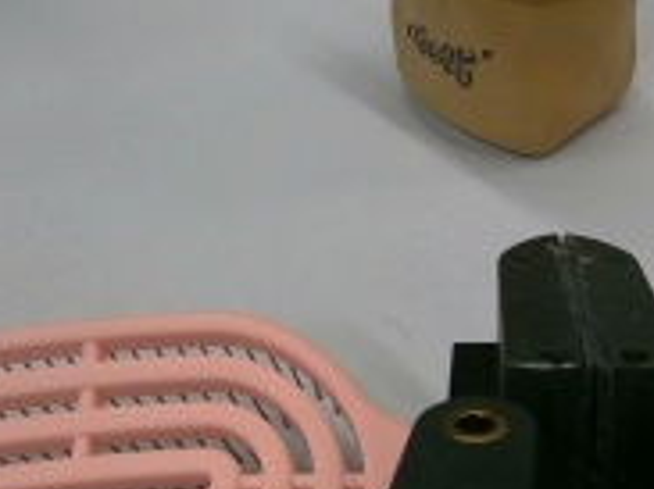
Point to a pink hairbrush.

<76, 483>

